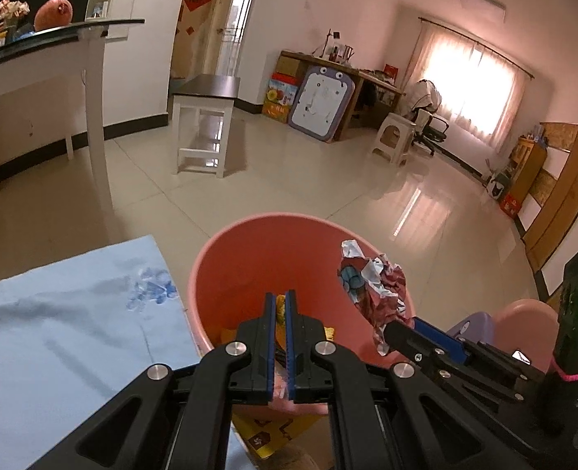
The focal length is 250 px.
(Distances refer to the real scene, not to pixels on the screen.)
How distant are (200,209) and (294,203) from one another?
19.08 inches

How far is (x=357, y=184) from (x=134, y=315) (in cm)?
168.9

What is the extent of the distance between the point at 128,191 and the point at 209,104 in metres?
0.572

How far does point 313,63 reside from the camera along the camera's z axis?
2.042 meters

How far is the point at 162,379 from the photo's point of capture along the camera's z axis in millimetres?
60

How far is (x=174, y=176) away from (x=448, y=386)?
4.533 ft

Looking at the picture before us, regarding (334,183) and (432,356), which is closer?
(432,356)

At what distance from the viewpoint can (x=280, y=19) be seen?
6.042 ft

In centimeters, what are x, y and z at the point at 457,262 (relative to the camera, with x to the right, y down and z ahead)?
(107.3, 17.5, 134.7)

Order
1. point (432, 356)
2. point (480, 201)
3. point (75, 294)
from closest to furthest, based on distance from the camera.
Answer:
1. point (432, 356)
2. point (75, 294)
3. point (480, 201)

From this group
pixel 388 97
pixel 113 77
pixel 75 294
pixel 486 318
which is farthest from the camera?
pixel 388 97

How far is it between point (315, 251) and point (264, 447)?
0.990 ft

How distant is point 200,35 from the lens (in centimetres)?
227.8

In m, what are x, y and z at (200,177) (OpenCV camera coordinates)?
(-0.473, -0.308, 1.277)

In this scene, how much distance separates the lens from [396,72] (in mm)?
3684

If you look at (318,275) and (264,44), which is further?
(264,44)

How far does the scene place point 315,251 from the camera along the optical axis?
314 mm

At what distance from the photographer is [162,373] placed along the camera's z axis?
0.063 metres

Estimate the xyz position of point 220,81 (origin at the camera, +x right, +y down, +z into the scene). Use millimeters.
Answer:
(-414, -952, 1321)

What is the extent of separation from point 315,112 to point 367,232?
1424 millimetres

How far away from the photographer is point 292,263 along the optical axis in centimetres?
32.1

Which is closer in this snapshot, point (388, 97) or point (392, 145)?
point (392, 145)

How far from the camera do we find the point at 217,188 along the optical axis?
123.7 cm
